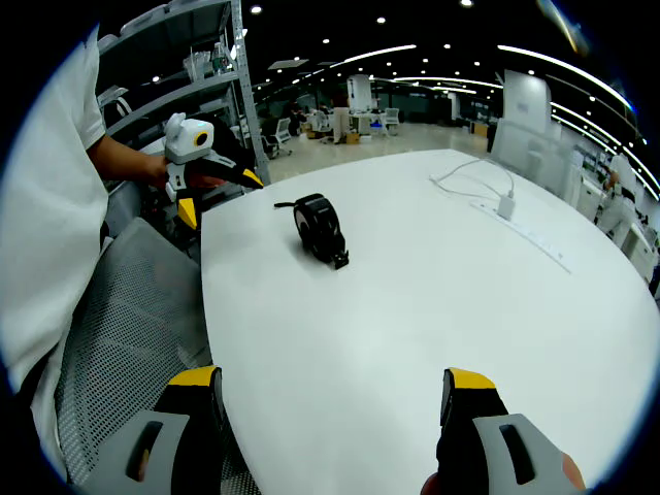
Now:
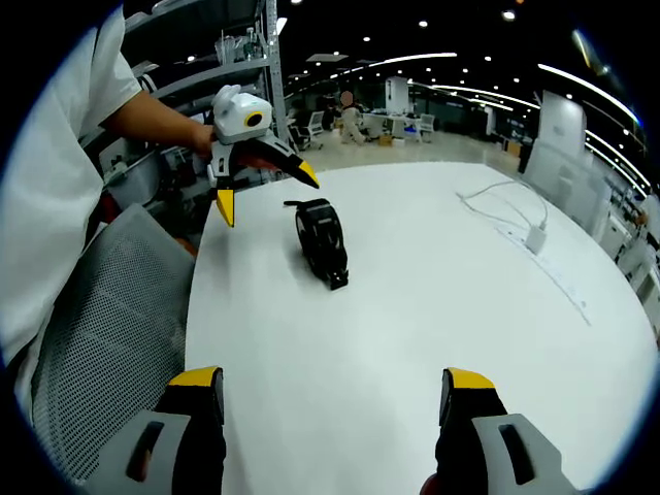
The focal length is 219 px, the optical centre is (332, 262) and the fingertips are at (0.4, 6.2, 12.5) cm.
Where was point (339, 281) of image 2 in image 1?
[342, 260]
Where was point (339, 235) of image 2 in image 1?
[336, 222]
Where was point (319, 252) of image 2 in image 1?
[319, 239]
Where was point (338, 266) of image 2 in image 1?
[338, 248]
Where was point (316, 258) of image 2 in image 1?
[318, 245]
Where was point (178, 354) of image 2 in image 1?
[200, 354]
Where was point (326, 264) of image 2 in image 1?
[327, 249]
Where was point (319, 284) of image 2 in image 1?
[323, 266]
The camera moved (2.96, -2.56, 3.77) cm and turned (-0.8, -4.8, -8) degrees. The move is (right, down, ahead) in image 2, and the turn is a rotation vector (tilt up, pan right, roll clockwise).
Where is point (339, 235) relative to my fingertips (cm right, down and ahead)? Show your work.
In image 1: (336, 222)
Lens distortion: small
Corrected for the turn = (336, 222) rotated by (0.8, 4.8, 8) degrees = (360, 221)
Shift in x = 360 - 339 = 21 px
Pixels from centre = 360 - 332 = 28 px
Depth = (focal length * move right - pixels from centre * move ahead) / shift = (219 * 2.96 - 28 * 3.77) / 21 = (648.24 - 105.56) / 21 = 542.68 / 21 = 25.8 cm
Right of the camera = (x - centre x) * depth / focal length = (339 - 332) * 25.8 / 219 = 0.8 cm
Down from the camera = (y - centre y) * depth / focal length = (235 - 262) * 25.8 / 219 = -3.2 cm
Offset = (right, down, depth) - fingertips = (0.8, -3.2, 25.8) - (0.4, 6.2, 12.5) = (0.4, -9.4, 13.3) cm
Between the fingers? no
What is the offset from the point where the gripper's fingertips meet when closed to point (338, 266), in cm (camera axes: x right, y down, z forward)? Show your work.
In image 1: (338, 248)
Lens distortion: small
Corrected for the turn = (338, 248) rotated by (0.8, 4.8, 8) degrees = (359, 247)
Shift in x = 359 - 338 = 21 px
Pixels from centre = 359 - 332 = 27 px
Depth = (focal length * move right - pixels from centre * move ahead) / shift = (219 * 2.96 - 27 * 3.77) / 21 = (648.24 - 101.79) / 21 = 546.45 / 21 = 26.0 cm
Right of the camera = (x - centre x) * depth / focal length = (338 - 332) * 26.0 / 219 = 0.7 cm
Down from the camera = (y - centre y) * depth / focal length = (266 - 262) * 26.0 / 219 = 0.5 cm
Offset = (right, down, depth) - fingertips = (0.7, 0.5, 26.0) - (0.4, 6.2, 12.5) = (0.3, -5.7, 13.5) cm
Between the fingers? no
